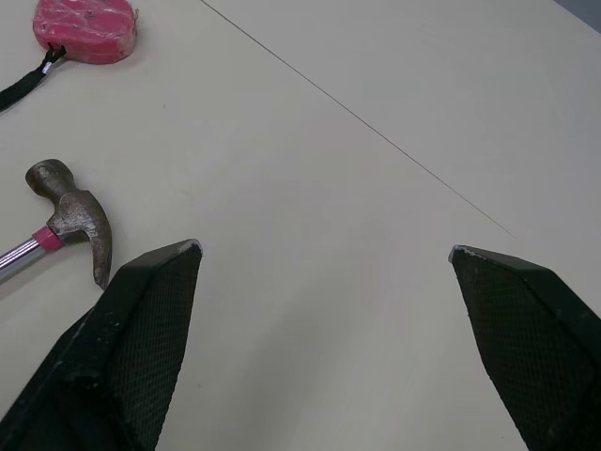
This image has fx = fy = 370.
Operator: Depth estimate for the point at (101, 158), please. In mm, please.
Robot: 212
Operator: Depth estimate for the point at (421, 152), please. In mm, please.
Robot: 294
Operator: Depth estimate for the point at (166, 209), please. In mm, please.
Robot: 209
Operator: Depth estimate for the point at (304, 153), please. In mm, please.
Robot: 259
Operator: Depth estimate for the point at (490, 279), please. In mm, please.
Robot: 83
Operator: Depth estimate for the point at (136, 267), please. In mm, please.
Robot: 74
